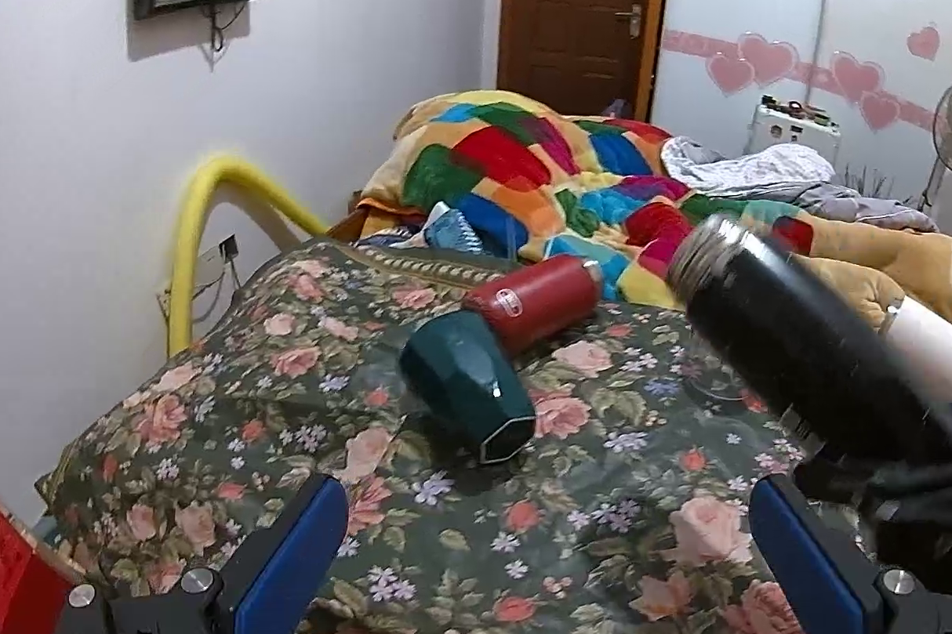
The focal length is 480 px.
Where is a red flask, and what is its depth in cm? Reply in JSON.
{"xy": [536, 304], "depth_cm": 37.8}
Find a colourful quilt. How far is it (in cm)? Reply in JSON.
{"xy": [587, 182], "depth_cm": 93.7}
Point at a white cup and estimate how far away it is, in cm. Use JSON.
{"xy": [940, 355], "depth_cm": 31.4}
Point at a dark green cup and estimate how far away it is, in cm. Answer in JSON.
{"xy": [470, 386], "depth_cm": 28.9}
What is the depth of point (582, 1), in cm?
221.4
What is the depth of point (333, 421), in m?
0.367
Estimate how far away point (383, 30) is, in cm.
154.3
